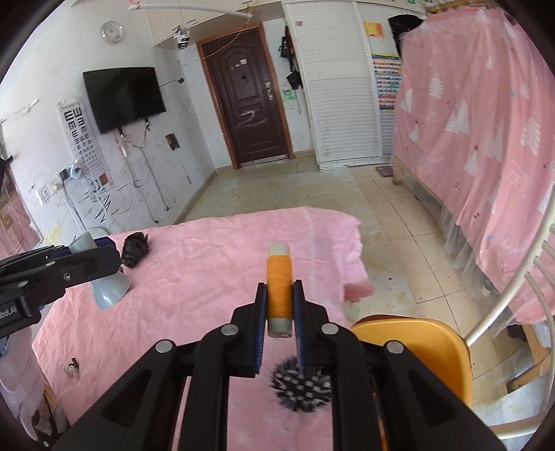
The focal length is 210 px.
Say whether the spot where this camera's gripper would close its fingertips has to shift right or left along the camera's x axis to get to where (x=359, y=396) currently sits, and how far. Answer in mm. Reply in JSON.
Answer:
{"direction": "right", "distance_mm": 23}

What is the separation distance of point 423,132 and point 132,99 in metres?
2.307

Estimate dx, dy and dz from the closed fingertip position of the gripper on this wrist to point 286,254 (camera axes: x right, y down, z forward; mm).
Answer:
(4, -26, 4)

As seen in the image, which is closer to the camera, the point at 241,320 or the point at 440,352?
the point at 241,320

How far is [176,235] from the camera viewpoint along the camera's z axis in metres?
0.356

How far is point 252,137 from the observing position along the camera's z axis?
107.97 inches

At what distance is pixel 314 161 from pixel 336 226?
8.263 ft

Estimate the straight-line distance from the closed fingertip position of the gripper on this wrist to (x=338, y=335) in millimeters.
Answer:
59

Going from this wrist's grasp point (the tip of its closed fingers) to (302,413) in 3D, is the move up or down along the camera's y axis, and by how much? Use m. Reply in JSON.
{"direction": "down", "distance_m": 0.095}

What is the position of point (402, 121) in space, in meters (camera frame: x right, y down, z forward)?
(1.014, -0.940, 1.326)

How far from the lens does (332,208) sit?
5.585ft

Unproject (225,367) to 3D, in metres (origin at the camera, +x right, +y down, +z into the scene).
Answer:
(-0.018, 0.045, 0.063)

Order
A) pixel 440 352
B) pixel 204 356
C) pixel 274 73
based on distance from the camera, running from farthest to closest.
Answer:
pixel 274 73
pixel 440 352
pixel 204 356

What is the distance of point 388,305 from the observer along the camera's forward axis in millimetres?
934

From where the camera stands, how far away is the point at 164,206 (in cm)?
180.0

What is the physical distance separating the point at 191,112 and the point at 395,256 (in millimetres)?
2827

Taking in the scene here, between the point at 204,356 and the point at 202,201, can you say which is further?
the point at 202,201

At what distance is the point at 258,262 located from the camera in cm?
25.0

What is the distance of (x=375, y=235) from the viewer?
4.402 ft

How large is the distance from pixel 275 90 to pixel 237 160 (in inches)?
45.63

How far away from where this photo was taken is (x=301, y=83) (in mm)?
1816

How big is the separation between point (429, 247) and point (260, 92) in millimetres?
2625

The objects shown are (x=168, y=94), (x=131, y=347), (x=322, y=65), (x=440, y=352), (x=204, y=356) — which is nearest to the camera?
(x=204, y=356)

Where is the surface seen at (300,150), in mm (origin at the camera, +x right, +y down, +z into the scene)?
(317, -1219, 2823)

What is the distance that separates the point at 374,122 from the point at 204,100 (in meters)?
2.190

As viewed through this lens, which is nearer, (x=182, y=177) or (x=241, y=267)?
(x=241, y=267)

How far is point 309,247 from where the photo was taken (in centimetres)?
25.3
